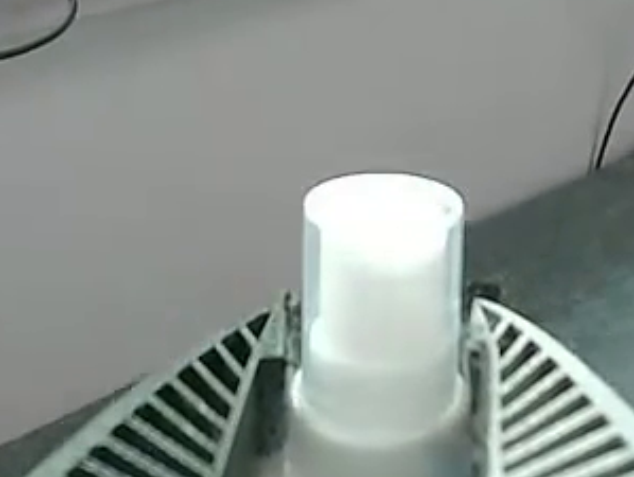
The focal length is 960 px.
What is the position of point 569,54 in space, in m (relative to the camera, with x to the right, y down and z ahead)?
(0.177, -0.130, 0.664)

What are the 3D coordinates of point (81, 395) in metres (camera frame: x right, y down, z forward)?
(-0.134, 0.089, 0.554)

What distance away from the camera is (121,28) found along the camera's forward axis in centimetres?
46.1

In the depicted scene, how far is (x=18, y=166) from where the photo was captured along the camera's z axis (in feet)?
1.525

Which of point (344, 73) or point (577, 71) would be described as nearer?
point (344, 73)

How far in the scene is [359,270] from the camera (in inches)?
4.61

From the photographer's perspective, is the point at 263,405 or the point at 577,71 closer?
the point at 263,405

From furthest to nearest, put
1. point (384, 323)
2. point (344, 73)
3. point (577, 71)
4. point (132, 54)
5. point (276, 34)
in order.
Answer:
point (577, 71)
point (344, 73)
point (276, 34)
point (132, 54)
point (384, 323)

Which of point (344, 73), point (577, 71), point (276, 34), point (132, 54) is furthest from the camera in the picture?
point (577, 71)

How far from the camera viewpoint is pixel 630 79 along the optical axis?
0.721 metres

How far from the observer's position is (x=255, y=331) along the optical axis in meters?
0.132

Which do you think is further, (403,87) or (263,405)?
(403,87)

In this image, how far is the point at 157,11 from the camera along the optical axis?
468 millimetres

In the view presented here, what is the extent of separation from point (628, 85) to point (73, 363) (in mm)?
456

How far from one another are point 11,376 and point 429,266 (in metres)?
0.445

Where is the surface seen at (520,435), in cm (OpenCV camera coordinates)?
(2.2, 2.1, 10.5)

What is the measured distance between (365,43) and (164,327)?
0.669 ft

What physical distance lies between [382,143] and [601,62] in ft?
0.658

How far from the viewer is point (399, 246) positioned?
0.116 meters

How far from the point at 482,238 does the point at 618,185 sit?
12.6cm

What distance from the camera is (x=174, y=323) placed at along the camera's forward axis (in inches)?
22.44

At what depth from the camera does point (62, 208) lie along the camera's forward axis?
19.27 inches
